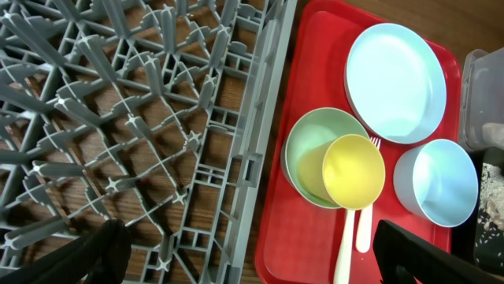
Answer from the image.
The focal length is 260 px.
In the photo, the red tray at 302,227 is found to the right of the gripper.
In the photo, the thin white utensil at 363,239 is found to the right of the gripper.
In the photo, the yellow cup at 342,166 is found to the right of the gripper.
The up/down offset of the thin white utensil at 363,239 from the tool axis, in the gripper frame, is 19.8 centimetres down.
The approach-axis offset between the TCP and the red tray at 302,227 is 17.9 centimetres.
Along the tool axis, the thin white utensil at 363,239 sits beyond the tool tip by 18.2 centimetres.
